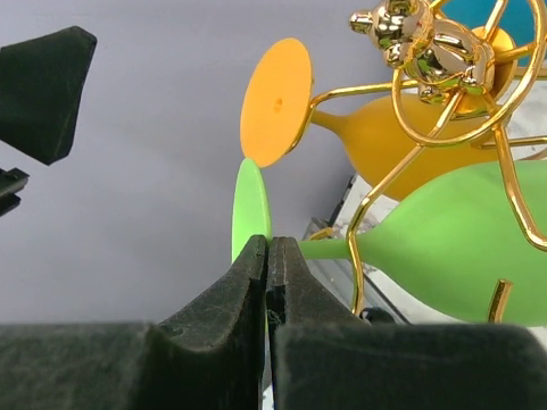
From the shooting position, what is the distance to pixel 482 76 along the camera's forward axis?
15.2 centimetres

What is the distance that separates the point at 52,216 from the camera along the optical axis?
0.546 meters

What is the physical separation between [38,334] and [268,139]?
0.224 metres

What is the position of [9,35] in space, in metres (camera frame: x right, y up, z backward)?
(-0.258, 0.165, -0.438)

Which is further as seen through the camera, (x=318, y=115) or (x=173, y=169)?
(x=173, y=169)

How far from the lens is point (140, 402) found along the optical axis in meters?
0.032

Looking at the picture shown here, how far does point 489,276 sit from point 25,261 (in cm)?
55.4

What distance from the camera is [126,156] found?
0.545 metres

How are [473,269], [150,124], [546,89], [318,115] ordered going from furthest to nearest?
[150,124] → [546,89] → [318,115] → [473,269]

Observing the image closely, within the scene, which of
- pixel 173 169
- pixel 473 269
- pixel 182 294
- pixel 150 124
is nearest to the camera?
pixel 473 269

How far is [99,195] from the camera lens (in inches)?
21.89

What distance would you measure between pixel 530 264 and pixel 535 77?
72 mm

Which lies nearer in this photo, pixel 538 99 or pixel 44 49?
pixel 44 49

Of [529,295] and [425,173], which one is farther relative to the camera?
[425,173]

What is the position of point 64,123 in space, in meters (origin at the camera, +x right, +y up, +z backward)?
(-0.106, 0.042, -0.229)

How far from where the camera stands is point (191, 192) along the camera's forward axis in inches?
23.84

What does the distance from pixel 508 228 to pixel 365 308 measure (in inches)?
16.55

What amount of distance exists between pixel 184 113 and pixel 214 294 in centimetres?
47.8

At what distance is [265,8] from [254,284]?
0.486 meters

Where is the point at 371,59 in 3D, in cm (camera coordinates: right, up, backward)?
(13.5, 20.1, -60.5)

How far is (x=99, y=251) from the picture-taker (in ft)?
1.950

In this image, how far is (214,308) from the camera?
0.289 ft

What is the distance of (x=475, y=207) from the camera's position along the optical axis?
17.1 cm
